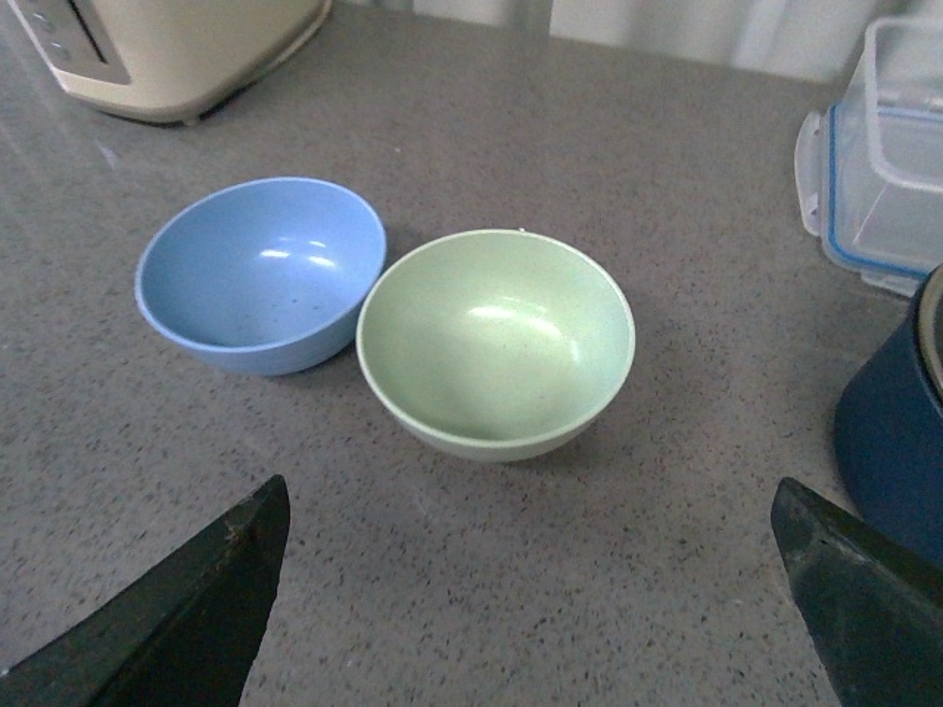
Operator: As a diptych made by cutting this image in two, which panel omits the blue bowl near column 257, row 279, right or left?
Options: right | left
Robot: right
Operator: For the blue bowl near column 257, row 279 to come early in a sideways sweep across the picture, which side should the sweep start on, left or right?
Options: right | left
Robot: left
